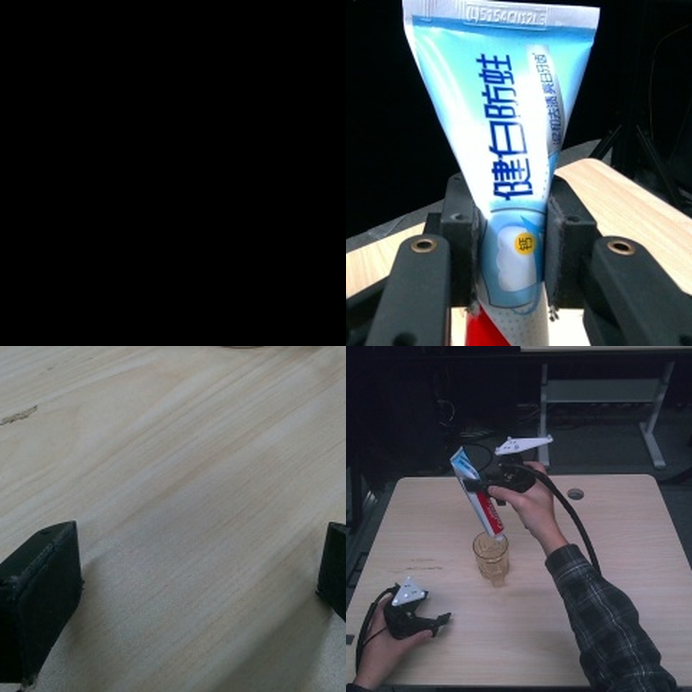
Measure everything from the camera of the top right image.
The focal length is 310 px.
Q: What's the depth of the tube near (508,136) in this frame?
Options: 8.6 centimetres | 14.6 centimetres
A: 8.6 centimetres
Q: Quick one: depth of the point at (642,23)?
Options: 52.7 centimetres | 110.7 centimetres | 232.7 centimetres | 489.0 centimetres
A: 110.7 centimetres
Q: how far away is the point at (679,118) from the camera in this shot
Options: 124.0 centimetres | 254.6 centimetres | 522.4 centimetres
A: 124.0 centimetres
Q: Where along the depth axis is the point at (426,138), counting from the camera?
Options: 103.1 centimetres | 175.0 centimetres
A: 103.1 centimetres
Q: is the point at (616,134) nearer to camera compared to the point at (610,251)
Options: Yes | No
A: No
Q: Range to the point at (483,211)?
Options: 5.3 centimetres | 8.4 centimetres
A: 8.4 centimetres
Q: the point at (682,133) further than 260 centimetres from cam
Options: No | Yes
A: No
